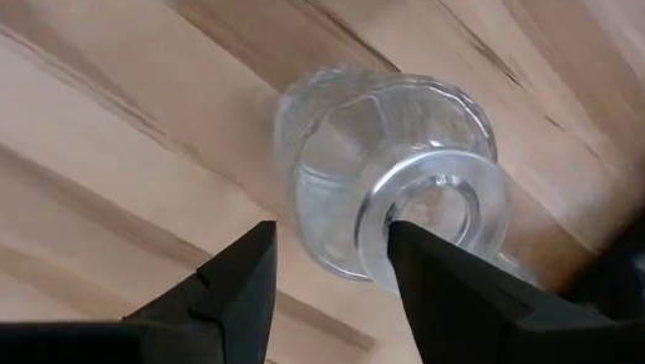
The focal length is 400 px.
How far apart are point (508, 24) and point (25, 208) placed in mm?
237

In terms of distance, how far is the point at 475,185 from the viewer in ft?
0.431

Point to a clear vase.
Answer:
(389, 180)

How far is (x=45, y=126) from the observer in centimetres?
15.6

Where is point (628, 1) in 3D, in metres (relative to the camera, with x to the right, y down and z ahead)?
(0.157, -0.093, 0.210)

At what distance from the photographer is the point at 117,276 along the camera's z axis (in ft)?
0.632

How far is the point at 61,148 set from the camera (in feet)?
0.529

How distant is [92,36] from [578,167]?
0.267 m

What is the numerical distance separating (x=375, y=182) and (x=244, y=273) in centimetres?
6.1

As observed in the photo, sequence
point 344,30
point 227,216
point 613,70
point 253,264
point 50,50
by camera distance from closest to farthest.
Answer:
point 253,264 < point 50,50 < point 344,30 < point 227,216 < point 613,70

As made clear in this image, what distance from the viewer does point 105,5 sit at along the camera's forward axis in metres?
0.144

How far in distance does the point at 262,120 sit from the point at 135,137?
0.055 meters

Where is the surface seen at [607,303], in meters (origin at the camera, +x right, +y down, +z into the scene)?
(0.183, 0.078, 0.270)

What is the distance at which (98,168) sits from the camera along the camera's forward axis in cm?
16.9

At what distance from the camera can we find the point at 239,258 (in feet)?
0.262

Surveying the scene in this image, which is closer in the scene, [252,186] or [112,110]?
[112,110]

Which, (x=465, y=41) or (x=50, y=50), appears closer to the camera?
(x=50, y=50)

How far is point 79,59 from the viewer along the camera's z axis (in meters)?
0.149
